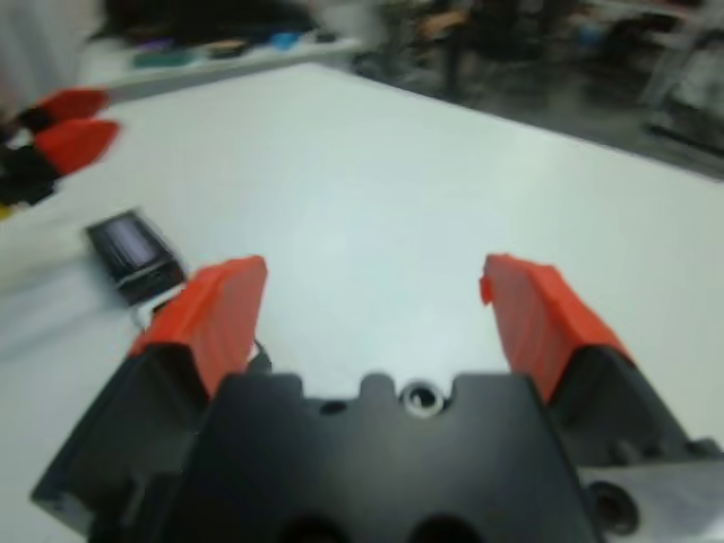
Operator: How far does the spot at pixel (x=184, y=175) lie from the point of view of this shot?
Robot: 43.1 centimetres.
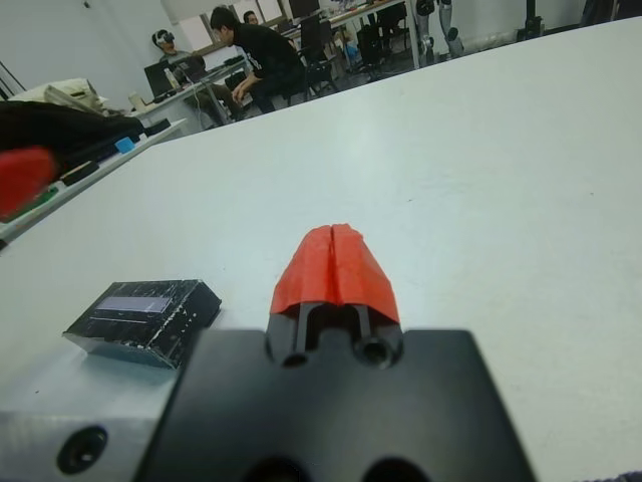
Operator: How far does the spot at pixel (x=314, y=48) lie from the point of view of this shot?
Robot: 235.5 centimetres.
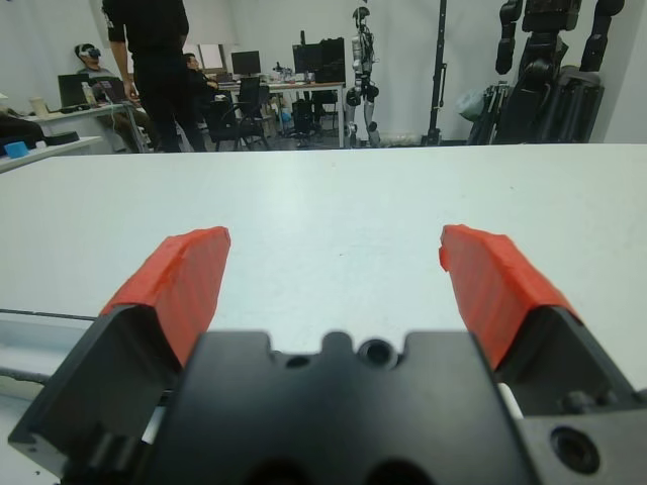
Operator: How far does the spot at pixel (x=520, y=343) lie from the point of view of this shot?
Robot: 7.8 centimetres.
